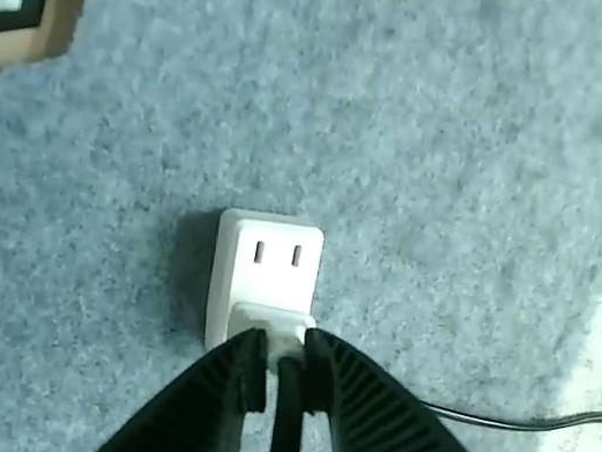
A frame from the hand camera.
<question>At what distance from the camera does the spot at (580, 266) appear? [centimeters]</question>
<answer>18.5 cm.</answer>
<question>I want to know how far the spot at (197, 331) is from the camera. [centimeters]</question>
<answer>16.0 cm, roughly.</answer>
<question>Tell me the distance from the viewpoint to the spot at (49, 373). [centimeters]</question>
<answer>It's about 15.4 cm away.</answer>
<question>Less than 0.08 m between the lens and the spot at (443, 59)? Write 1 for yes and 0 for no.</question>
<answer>0</answer>
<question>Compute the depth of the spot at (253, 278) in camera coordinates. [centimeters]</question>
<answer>The depth is 14.6 cm.</answer>
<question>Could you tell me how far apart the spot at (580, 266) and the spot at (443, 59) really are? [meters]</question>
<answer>Somewhere around 0.092 m.</answer>
